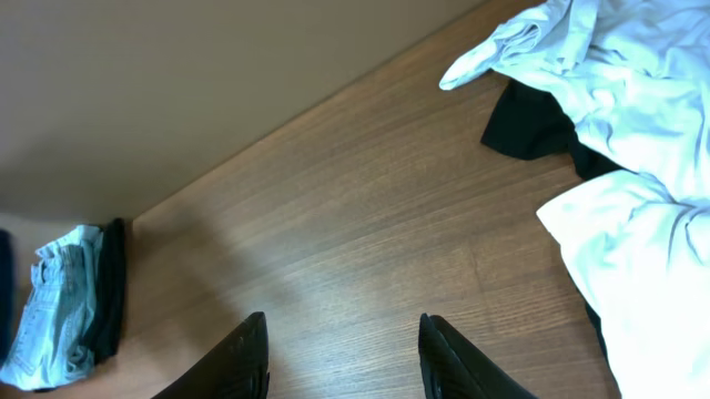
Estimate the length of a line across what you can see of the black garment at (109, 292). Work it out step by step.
Physical size ≈ 26.7 cm
Edge pixels: (95, 364), (124, 222)
Size in the image = √((124 − 95)² + (364 − 222)²) = 145 px
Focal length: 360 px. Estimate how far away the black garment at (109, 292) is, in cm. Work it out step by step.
Distance from the camera = focal length × physical size ÷ size in the image = 360 × 26.7 ÷ 145 = 66.3 cm
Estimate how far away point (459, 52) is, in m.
0.46
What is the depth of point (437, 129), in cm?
44.4
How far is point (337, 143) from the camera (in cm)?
52.0
